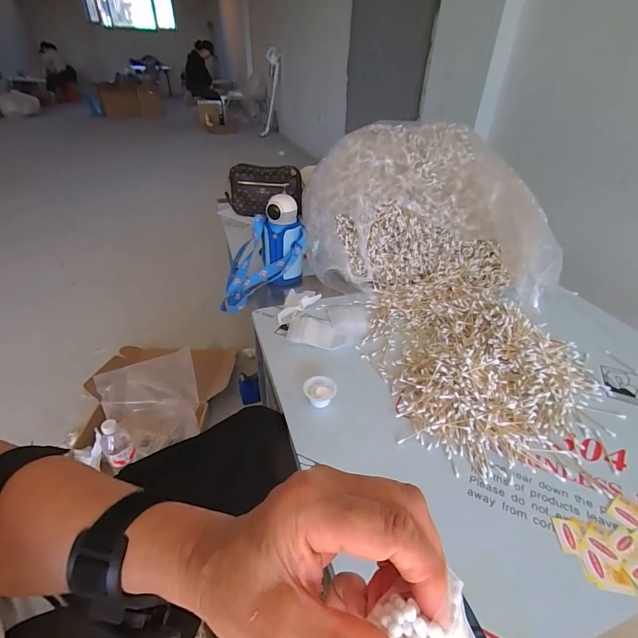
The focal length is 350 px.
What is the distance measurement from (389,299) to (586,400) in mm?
405

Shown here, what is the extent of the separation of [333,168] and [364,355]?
1.545ft

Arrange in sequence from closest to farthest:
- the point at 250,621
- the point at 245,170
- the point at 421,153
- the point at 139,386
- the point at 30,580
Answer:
the point at 250,621, the point at 30,580, the point at 421,153, the point at 139,386, the point at 245,170

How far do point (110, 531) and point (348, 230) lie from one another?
0.762m

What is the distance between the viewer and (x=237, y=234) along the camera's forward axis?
1.206 m

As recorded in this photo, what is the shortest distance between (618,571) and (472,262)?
0.619 metres

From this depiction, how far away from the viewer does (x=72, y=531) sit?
20.4 centimetres

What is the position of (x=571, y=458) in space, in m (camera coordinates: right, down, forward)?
(0.364, 0.202, 0.508)

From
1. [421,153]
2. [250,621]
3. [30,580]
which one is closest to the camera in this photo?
[250,621]

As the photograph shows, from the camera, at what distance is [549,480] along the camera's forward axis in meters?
0.484

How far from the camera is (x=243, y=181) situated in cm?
119.9

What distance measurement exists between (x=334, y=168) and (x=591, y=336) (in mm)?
725

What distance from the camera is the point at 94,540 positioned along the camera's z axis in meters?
0.196

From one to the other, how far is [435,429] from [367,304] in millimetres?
344

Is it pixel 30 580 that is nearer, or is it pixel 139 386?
pixel 30 580

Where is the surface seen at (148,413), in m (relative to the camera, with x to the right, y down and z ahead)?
(-0.502, 0.277, 1.038)

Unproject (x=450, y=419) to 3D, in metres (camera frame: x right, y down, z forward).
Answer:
(0.202, 0.155, 0.542)

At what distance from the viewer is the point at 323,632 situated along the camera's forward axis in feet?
0.446

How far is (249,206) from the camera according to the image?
49.14 inches

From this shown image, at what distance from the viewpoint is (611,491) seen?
18.66 inches

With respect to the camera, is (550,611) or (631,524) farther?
(631,524)

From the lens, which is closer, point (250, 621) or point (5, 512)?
point (250, 621)

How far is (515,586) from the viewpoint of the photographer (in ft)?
1.278
